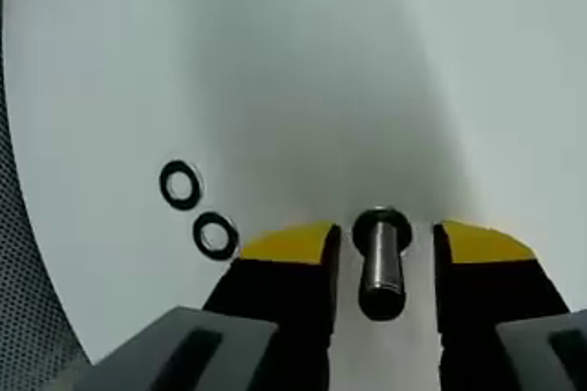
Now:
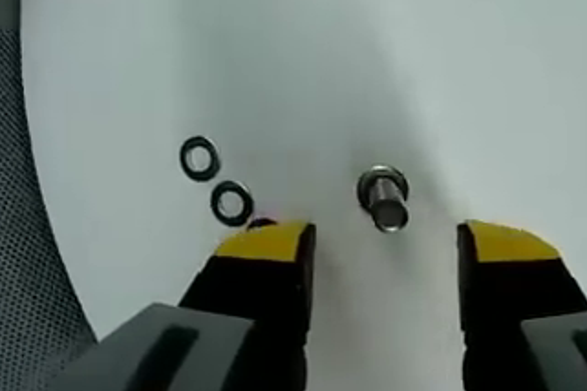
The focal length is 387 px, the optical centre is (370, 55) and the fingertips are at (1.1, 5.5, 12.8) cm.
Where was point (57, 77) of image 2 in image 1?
[39, 83]
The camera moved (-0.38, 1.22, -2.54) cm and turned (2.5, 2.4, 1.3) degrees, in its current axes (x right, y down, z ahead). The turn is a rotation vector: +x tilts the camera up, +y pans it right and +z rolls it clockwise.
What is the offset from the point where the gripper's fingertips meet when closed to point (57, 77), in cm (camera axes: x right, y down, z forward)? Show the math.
Match in image 1: (39, 83)
Lens distortion: too large to triangulate
Depth ≈ 15.7 cm
Right of the camera ≈ -16.8 cm
Down from the camera ≈ 1.2 cm
From the fingertips = (right, down, depth) - fingertips = (-16.8, 1.2, 15.7) - (1.1, 5.5, 12.8) = (-17.9, -4.3, 2.9) cm
If I closed now, would that point be between the fingertips? no
